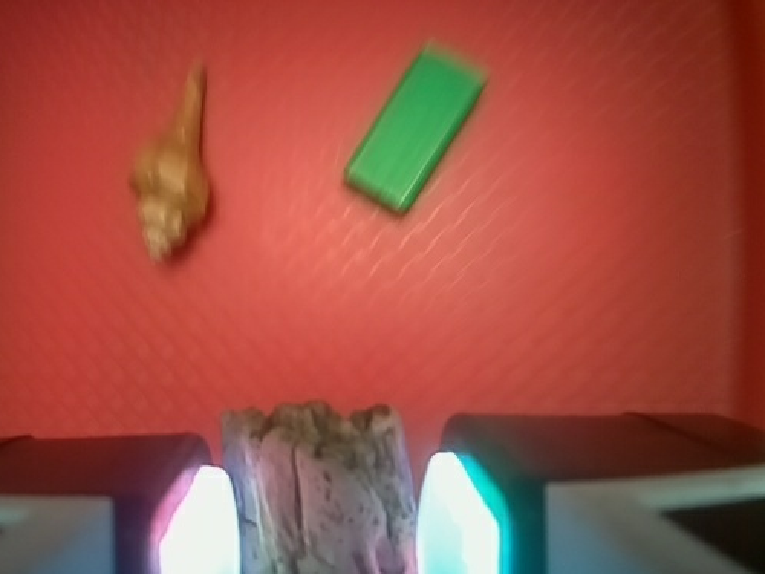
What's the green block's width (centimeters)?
2.8 cm
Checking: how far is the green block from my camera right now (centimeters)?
19.5 cm
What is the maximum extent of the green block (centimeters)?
6.4 cm
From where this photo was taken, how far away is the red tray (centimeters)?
19.7 cm
